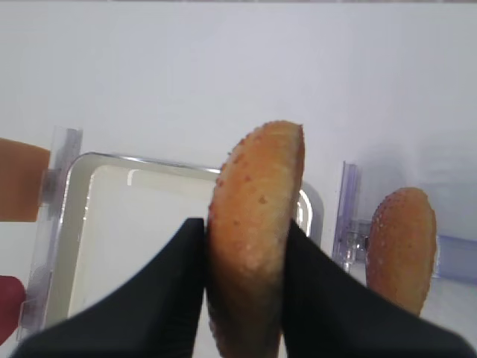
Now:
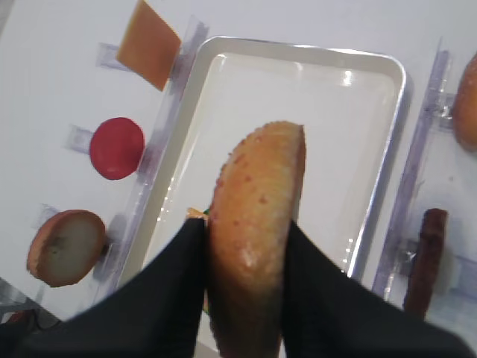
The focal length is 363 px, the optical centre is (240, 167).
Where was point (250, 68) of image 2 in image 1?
[138, 185]
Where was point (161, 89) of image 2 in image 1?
[32, 221]
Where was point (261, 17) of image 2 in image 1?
[143, 119]
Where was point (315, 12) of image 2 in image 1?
[203, 114]
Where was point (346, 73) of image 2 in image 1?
hidden
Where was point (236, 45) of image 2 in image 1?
[116, 162]
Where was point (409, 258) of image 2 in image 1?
out of view
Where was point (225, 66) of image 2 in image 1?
[108, 183]
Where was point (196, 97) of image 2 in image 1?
[78, 225]
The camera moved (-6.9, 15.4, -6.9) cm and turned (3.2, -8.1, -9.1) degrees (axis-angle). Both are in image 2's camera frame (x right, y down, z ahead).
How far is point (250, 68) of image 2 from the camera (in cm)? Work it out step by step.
Match in image 1: (138, 185)
Lens distortion: small
With the camera's turn undone = (138, 185) rotated by (-3.2, 8.1, 9.1) degrees = (188, 193)
Shift in y = 193 - 68 = 125 px
Pixels from centre = 193 - 167 = 26 px
Depth = (focal length × move down - pixels from centre × move ahead) / shift = (363 × 15.4 - 26 × (-6.9)) / 125 = (5590.2 - (-179.4)) / 125 = 5769.6 / 125 = 46.2 cm
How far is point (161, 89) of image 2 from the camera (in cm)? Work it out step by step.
Match in image 1: (32, 221)
Lens distortion: small
With the camera's turn undone = (32, 221) rotated by (-3.2, 8.1, 9.1) degrees = (87, 210)
Shift in y = 210 - 89 = 121 px
Pixels from centre = 210 - 167 = 43 px
Depth = (focal length × move down - pixels from centre × move ahead) / shift = (363 × 15.4 - 43 × (-6.9)) / 121 = (5590.2 - (-296.7)) / 121 = 5886.9 / 121 = 48.7 cm
